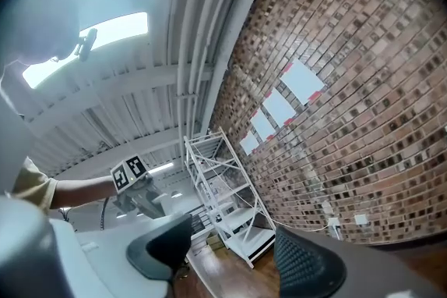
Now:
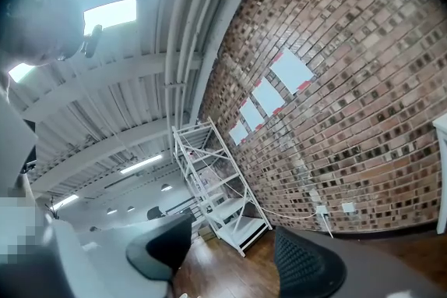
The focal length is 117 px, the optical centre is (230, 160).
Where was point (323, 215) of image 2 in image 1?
[335, 227]
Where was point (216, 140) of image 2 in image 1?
[227, 149]
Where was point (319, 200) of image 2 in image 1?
[331, 212]
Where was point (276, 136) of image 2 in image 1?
[287, 146]
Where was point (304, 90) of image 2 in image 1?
[315, 101]
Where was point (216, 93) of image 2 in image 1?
[227, 104]
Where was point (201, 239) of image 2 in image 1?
[209, 248]
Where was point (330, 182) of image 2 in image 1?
[343, 194]
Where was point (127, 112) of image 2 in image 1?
[140, 121]
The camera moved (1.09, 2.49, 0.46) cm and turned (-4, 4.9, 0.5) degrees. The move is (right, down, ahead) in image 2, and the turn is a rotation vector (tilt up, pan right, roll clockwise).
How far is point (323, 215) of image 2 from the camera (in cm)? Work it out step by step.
Match in image 1: (335, 227)
Lens distortion: too large to triangulate
Estimated depth: about 86.2 cm
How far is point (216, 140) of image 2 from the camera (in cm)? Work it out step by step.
Match in image 1: (227, 149)
Lens distortion: small
With the camera's turn undone = (227, 149) rotated by (4, -4.9, -0.5) degrees = (217, 141)
Shift in x = 217 - 216 = 1 px, too small to triangulate
Estimated depth: about 196.5 cm
